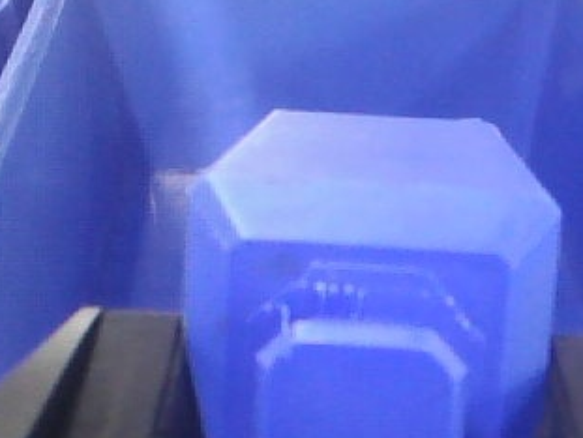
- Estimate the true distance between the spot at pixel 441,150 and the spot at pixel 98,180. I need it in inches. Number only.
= 19.1
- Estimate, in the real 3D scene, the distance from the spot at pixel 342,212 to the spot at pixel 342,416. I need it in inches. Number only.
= 0.9
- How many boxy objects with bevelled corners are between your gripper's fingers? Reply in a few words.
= Just one
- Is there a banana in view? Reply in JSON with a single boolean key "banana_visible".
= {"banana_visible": false}
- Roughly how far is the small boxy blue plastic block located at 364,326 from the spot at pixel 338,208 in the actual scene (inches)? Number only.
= 0.5
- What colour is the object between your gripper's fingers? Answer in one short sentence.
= The object between my fingers is blue.
